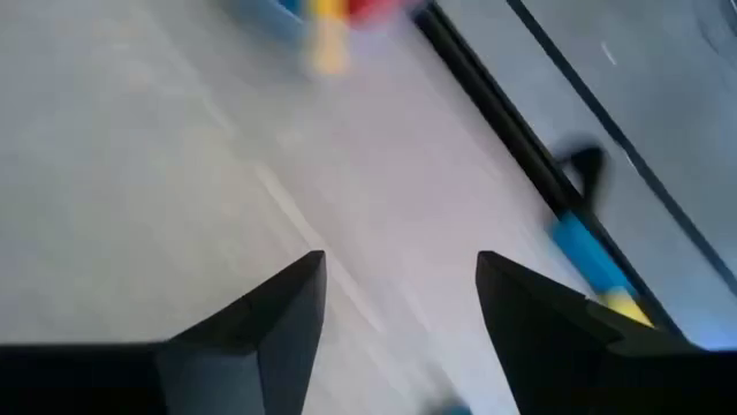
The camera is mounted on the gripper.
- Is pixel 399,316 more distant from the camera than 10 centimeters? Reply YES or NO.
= YES
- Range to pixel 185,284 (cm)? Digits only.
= 24.8
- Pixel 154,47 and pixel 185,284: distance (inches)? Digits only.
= 7.0
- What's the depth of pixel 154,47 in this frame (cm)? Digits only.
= 27.9
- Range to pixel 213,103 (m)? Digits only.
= 0.281
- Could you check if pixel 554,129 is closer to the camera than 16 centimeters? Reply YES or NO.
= NO
